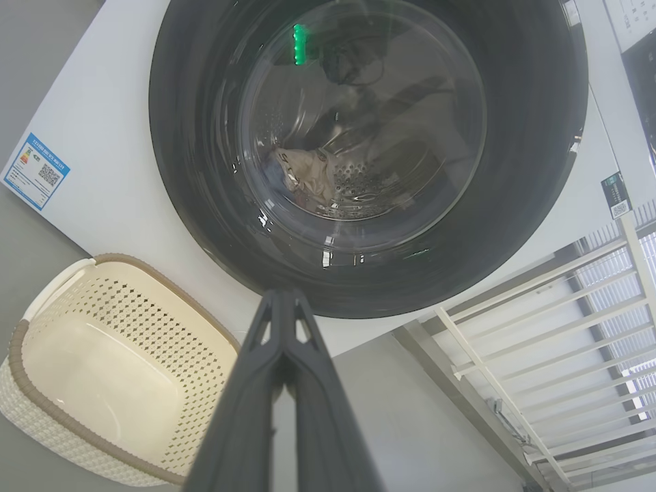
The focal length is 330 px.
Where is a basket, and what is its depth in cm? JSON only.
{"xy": [115, 370], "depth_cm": 51.4}
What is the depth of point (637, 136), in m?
0.372
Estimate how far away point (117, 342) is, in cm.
53.9
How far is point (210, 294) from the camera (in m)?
0.570
